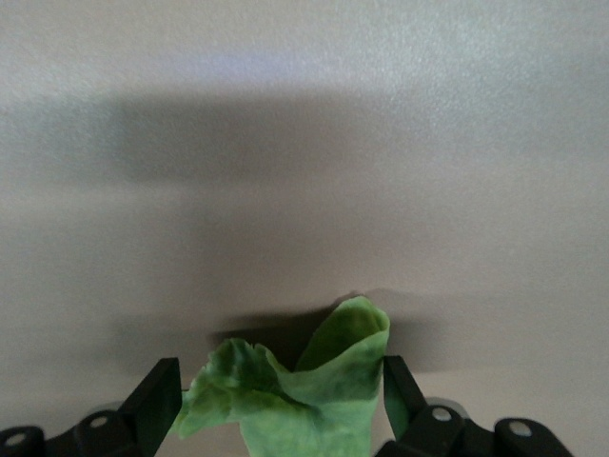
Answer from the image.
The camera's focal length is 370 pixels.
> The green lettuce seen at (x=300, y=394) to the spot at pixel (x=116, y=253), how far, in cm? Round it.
approx. 9 centimetres
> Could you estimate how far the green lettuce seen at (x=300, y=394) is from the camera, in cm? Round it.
approx. 13 centimetres
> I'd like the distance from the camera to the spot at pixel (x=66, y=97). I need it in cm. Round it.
approx. 12 centimetres
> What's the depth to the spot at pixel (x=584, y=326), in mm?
approx. 145 millimetres
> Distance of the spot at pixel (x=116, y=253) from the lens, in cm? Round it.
approx. 14 centimetres
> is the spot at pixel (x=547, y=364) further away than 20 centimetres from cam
nope
